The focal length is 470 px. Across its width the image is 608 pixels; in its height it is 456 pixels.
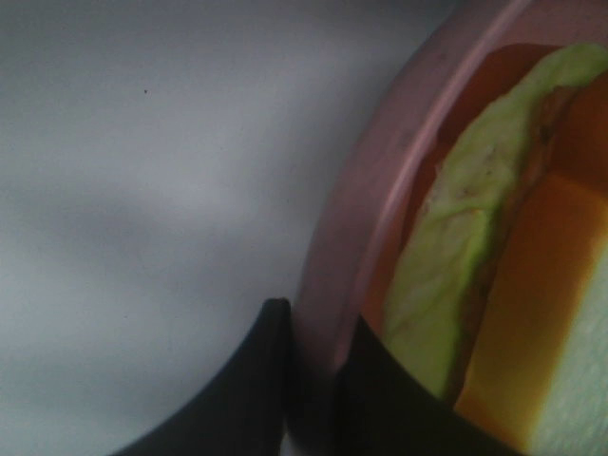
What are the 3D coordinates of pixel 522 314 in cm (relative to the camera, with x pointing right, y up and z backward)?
(5.0, -2.4, -10.9)

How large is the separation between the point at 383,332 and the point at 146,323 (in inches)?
5.48

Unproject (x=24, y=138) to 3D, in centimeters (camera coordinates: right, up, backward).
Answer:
(-10.8, 2.8, -18.5)

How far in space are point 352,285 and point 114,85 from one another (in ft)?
0.497

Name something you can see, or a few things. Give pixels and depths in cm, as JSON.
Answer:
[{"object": "pink plate", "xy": [381, 190], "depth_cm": 8.6}, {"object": "sandwich", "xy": [495, 275], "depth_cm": 11.5}]

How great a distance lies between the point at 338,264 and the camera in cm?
9.0

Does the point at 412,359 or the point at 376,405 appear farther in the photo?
the point at 412,359

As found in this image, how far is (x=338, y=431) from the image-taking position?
0.089 metres

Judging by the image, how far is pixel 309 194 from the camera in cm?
23.9

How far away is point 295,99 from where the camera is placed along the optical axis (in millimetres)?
225

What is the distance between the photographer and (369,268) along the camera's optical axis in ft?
0.280

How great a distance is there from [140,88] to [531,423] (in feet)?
0.585

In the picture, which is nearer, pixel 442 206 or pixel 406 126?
pixel 406 126

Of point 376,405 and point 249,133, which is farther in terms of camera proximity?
point 249,133

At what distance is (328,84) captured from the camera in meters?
0.230

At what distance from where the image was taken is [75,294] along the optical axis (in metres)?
0.206

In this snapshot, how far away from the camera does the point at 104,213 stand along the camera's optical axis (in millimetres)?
203

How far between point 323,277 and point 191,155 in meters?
0.136
